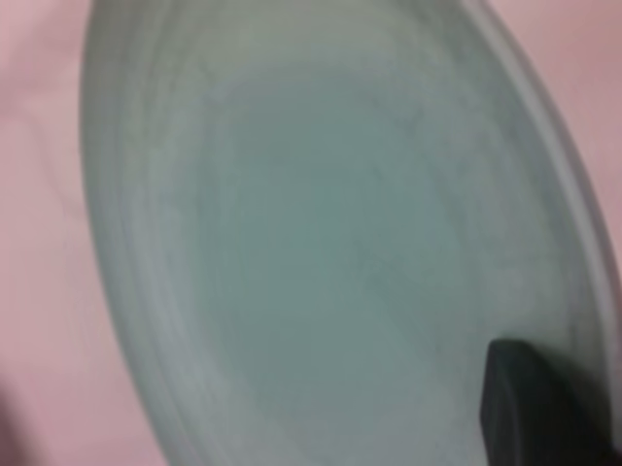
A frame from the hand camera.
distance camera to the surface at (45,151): 459 mm
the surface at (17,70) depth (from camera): 500 mm
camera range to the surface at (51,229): 432 mm
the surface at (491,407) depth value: 119 mm
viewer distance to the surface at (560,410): 97 mm
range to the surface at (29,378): 395 mm
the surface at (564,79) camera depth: 319 mm
